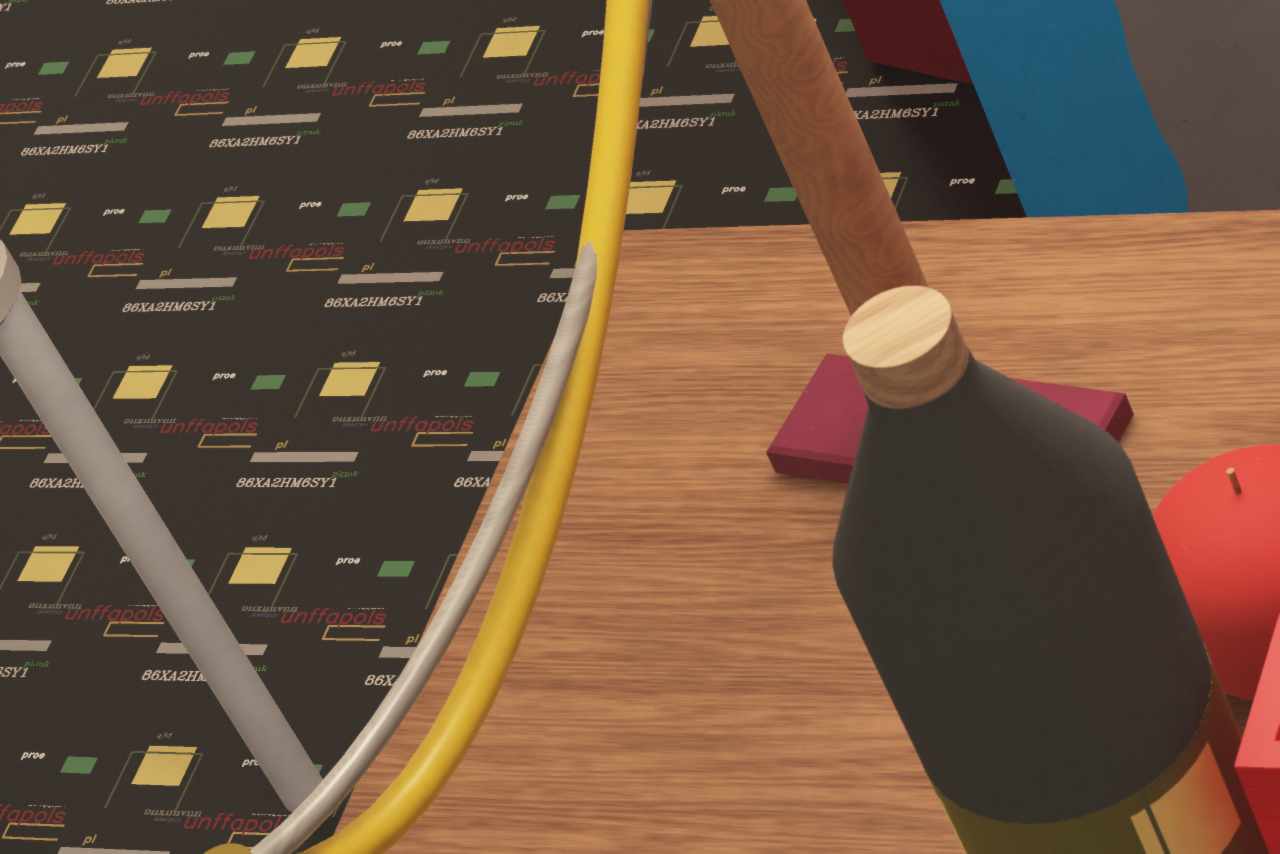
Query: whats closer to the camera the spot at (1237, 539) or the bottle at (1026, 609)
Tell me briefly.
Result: The bottle at (1026, 609) is closest.
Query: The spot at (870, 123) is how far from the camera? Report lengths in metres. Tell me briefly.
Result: It's roughly 2.96 m from the lens.
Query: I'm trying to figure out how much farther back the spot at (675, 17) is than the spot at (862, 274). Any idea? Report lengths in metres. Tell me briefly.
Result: About 1.60 m further away.
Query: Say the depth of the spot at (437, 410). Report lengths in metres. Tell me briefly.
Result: Depth: 2.91 m.
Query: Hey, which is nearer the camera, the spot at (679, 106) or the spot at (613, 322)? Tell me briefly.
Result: I'd say the spot at (613, 322).
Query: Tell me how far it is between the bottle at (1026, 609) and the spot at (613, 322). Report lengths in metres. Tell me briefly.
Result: Just about 0.54 m.
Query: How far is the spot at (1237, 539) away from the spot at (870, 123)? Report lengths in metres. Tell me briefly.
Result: Roughly 1.57 m.
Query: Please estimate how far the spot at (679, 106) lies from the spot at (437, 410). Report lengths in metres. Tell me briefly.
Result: ~0.30 m
